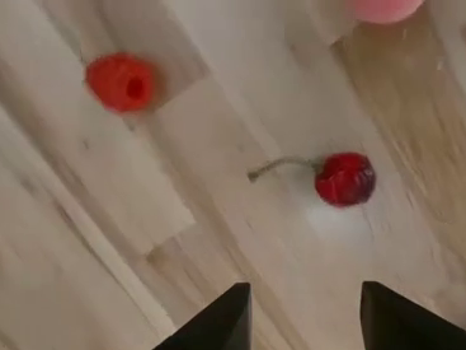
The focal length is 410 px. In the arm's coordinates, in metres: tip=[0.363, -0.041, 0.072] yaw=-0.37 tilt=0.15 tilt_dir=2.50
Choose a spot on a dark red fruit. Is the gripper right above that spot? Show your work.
Dark red fruit: pixel (344, 171)
Where the gripper would land: (323, 213)
Error right in the image ≈ 0.008 m
Error up in the image ≈ 0.023 m
Image right, in the arm's axes = (cos(yaw), sin(yaw)) = (cos(-0.37), sin(-0.37)) = (0.932, -0.362)
Image up, in the arm's axes = (-sin(yaw), cos(yaw)) = (0.362, 0.932)
Move = error right · image right + error up · image up = 0.008 · (0.932, -0.362) + 0.023 · (0.362, 0.932) = (0.016, 0.019) m
New position = tip + move = (0.363, -0.041) + (0.016, 0.019) = (0.379, -0.022) m
Distance to move = √(0.016² + 0.019²) = 0.025 m
Lined up (within 0.02 m)? 0.025 ≥ 0.02, so no
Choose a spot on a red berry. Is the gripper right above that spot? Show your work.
Red berry: pixel (118, 73)
Where the gripper would land: (323, 213)
Error right in the image ≈ -0.077 m
Error up in the image ≈ 0.059 m
Image right, in the arm's axes = (cos(yaw), sin(yaw)) = (cos(-0.37), sin(-0.37)) = (0.932, -0.362)
Image up, in the arm's axes = (-sin(yaw), cos(yaw)) = (0.362, 0.932)
Move = error right · image right + error up · image up = -0.077 · (0.932, -0.362) + 0.059 · (0.362, 0.932) = (-0.050, 0.083) m
New position = tip + move = (0.363, -0.041) + (-0.050, 0.083) = (0.313, 0.042) m
Distance to move = √((-0.050)² + 0.083²) = 0.097 m
Lined up (within 0.02 m)? 0.097 ≥ 0.02, so no
